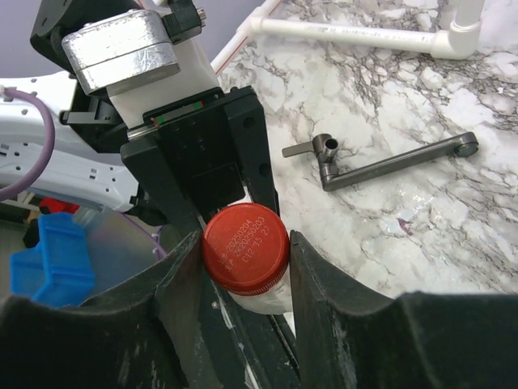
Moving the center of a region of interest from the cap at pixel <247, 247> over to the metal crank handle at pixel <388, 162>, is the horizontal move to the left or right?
Right.

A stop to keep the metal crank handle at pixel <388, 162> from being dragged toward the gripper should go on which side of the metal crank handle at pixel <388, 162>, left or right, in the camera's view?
Left.

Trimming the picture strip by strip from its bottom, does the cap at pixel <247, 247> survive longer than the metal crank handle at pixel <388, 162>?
No.

